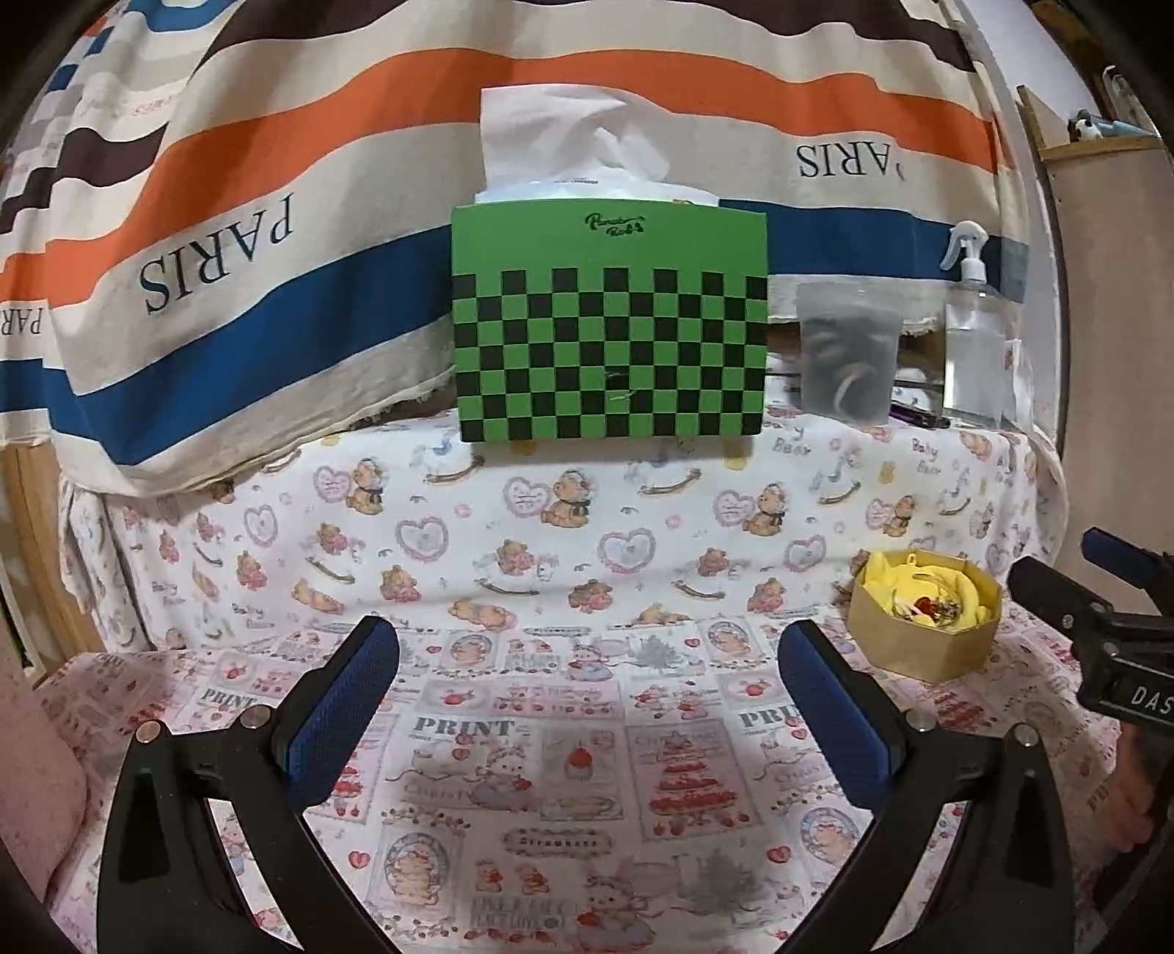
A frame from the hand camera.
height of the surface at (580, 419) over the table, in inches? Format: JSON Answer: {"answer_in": 5.8}
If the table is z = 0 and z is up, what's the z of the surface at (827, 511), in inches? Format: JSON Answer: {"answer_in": 3.2}
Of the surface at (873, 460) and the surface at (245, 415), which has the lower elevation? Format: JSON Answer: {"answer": "surface at (873, 460)"}
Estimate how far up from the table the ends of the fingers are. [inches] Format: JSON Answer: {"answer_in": 4.3}
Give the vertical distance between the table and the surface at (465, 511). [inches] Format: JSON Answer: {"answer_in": 3.5}
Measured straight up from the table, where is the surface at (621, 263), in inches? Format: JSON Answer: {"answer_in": 9.1}
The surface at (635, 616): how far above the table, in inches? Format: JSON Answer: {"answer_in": 0.0}
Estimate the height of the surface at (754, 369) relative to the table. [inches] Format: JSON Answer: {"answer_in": 7.0}
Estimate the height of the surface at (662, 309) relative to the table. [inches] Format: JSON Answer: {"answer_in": 8.2}
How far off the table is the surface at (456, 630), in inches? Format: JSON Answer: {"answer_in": 0.0}
